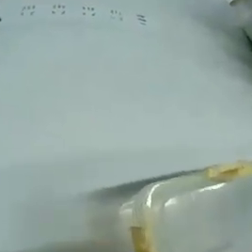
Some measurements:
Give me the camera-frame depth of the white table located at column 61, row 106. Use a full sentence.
Looking through the camera, the white table located at column 61, row 106 is about 0.189 m away.
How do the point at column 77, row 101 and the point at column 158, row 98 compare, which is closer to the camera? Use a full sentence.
Between the point at column 77, row 101 and the point at column 158, row 98, the lens is nearest to the point at column 77, row 101.
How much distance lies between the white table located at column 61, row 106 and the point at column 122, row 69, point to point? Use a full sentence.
In the real scene, the white table located at column 61, row 106 and the point at column 122, row 69 are separated by 0.088 m, point to point.
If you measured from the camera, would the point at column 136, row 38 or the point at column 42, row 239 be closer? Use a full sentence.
Between the point at column 136, row 38 and the point at column 42, row 239, the one closer to the camera is the point at column 42, row 239.
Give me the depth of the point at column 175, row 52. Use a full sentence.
The distance between the lens and the point at column 175, row 52 is 0.293 m.
